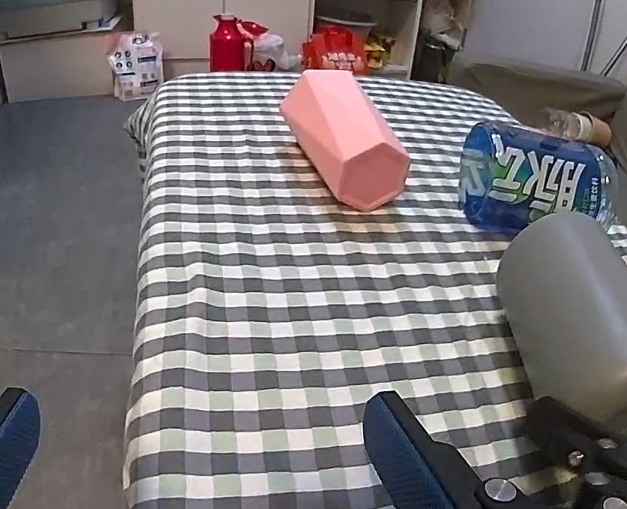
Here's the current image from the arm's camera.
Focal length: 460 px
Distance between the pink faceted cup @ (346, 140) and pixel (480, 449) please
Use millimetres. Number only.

185

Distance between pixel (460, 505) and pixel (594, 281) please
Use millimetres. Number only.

142

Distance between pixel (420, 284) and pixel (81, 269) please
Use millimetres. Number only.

868

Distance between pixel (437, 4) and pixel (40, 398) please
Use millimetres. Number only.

2243

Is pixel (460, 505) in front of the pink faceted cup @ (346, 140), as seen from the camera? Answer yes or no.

Yes.

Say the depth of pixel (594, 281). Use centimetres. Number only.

17.4

